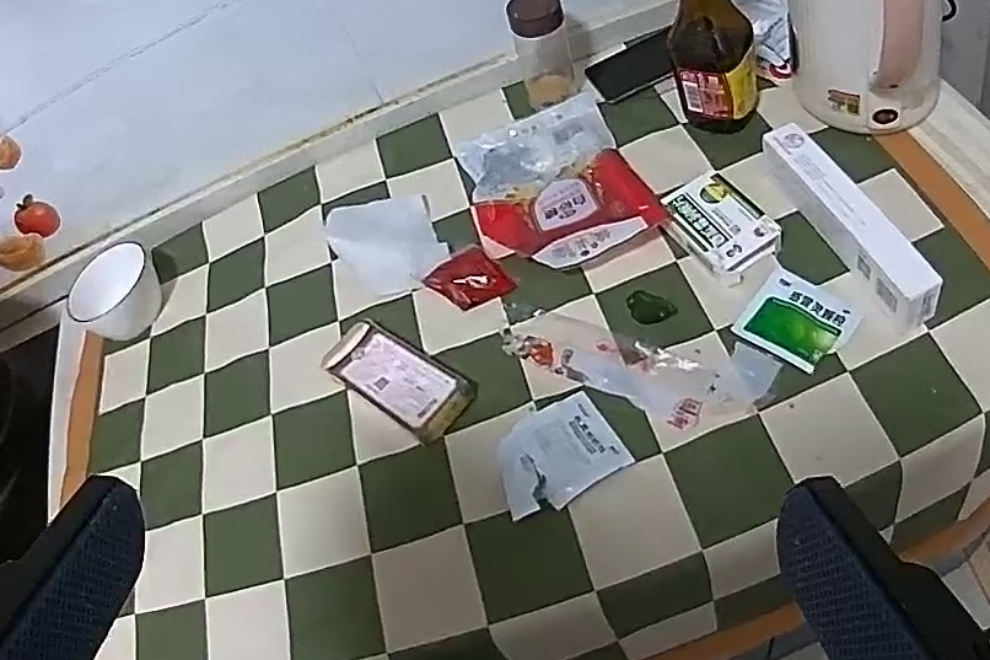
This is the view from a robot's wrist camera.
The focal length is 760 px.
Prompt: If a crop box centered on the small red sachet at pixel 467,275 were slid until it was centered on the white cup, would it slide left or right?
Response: Left

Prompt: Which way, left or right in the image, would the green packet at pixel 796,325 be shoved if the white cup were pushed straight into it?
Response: Right

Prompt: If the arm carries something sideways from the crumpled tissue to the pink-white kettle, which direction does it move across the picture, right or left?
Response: Right

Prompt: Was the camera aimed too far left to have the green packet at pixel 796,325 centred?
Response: Yes

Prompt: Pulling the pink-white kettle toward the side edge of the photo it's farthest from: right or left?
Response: Left

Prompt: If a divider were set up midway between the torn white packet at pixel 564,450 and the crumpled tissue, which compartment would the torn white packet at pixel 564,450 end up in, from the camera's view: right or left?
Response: Right

